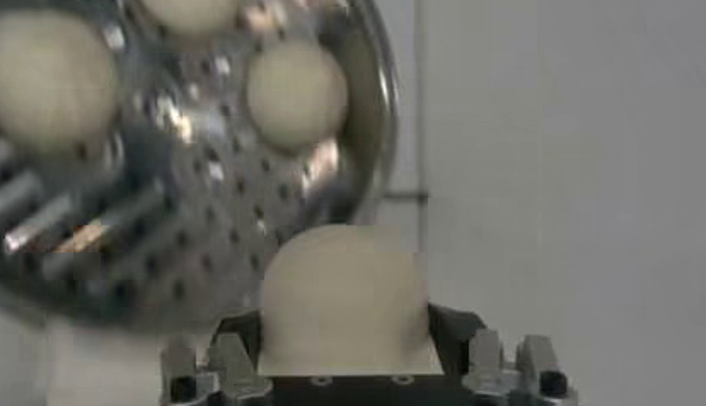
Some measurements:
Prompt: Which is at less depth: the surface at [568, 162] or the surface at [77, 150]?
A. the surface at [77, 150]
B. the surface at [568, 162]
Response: A

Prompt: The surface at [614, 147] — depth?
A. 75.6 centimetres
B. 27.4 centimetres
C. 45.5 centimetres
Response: C

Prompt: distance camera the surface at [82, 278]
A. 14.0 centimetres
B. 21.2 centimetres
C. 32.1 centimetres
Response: C

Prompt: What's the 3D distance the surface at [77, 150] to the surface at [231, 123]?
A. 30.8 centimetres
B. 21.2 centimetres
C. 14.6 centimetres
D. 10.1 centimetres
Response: D

